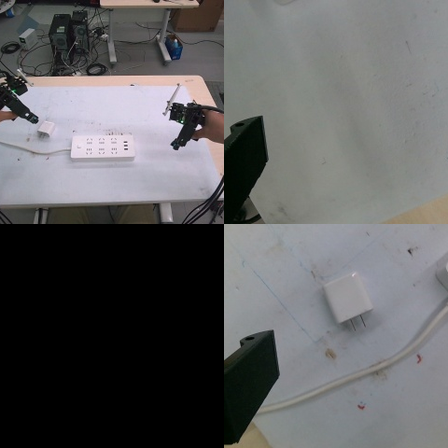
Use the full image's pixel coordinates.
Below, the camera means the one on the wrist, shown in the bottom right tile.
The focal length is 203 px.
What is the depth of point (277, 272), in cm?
26.3
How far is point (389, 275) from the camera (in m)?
0.256
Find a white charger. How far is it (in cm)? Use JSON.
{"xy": [348, 297], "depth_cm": 23.4}
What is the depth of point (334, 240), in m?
0.258
